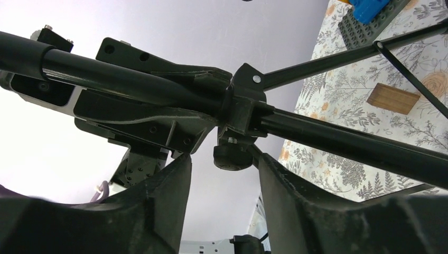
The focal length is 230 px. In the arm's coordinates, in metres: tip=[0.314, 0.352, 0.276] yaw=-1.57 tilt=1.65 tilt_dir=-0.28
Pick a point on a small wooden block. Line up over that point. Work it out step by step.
Small wooden block: at (388, 98)
Going straight down, the gripper lands at: (224, 157)
Error right in the picture: about 0.024 m
Error up in the picture: about 0.166 m
Picture right, in the arm's axes = (cos(yaw), sin(yaw)) = (cos(-1.57), sin(-1.57)) = (0.001, -1.000)
Picture up, in the arm's axes = (-sin(yaw), cos(yaw)) = (1.000, 0.001)
Move = error right * picture right + error up * picture up = 0.024 * (0.001, -1.000) + 0.166 * (1.000, 0.001) = (0.166, -0.024) m
Goal = tip + move = (0.314, 0.352) + (0.166, -0.024) = (0.480, 0.328) m
Length of the move = sqrt(0.166^2 + (-0.024)^2) = 0.168 m
Already lined up (within 0.02 m)? 0.168 >= 0.02, so no
